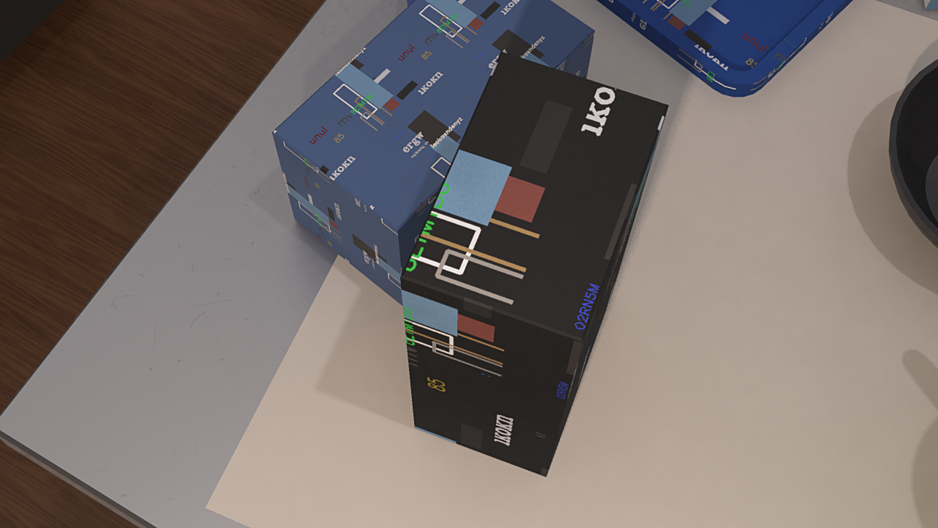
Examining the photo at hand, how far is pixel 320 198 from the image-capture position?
0.508m

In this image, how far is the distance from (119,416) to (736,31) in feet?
1.158

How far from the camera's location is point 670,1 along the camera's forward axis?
61.2cm

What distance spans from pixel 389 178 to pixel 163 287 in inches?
5.27

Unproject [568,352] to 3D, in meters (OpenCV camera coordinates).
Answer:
(0.031, 0.028, 0.377)

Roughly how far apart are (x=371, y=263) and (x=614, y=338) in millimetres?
114

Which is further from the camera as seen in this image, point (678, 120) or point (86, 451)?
point (678, 120)

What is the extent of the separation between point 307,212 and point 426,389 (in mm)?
117

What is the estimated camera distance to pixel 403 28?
510mm

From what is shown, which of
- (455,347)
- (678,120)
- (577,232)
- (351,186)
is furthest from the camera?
(678,120)

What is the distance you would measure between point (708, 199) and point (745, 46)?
90mm

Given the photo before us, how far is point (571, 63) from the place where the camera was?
0.513 m

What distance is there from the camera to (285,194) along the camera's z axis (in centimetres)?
56.5

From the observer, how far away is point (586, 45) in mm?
515

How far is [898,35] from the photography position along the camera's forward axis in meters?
0.609

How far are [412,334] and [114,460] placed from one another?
0.173 metres

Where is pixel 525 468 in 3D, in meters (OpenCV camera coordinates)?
(0.024, 0.087, 0.508)

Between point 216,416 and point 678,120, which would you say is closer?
point 216,416

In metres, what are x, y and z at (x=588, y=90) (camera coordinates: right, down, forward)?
(0.040, -0.059, 0.403)

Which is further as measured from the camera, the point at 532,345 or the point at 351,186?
the point at 351,186

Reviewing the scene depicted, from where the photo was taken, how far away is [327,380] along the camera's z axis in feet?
1.723

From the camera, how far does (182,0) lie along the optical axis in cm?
164.0

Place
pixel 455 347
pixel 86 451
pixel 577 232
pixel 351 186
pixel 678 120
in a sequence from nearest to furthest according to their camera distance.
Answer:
pixel 577 232, pixel 455 347, pixel 351 186, pixel 86 451, pixel 678 120
